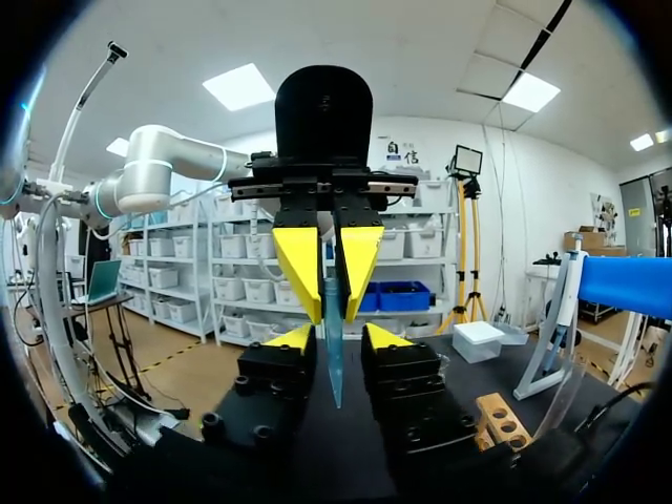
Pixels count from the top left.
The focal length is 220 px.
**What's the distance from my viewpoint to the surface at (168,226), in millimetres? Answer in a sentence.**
Relative to the camera, the surface at (168,226) sits at a depth of 2157 millimetres.

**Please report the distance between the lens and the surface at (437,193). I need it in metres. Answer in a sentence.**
Seen from the camera, the surface at (437,193) lies at a depth of 1.721 metres.

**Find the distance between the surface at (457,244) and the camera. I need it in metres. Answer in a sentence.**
The surface at (457,244) lies at roughly 1.632 metres from the camera.

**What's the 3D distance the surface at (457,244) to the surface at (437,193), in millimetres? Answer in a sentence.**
The distance separating the surface at (457,244) and the surface at (437,193) is roughly 456 millimetres.

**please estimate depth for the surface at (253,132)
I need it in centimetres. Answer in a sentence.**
The surface at (253,132) appears at a camera distance of 256.7 centimetres.

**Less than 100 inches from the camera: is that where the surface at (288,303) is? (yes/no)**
Yes.

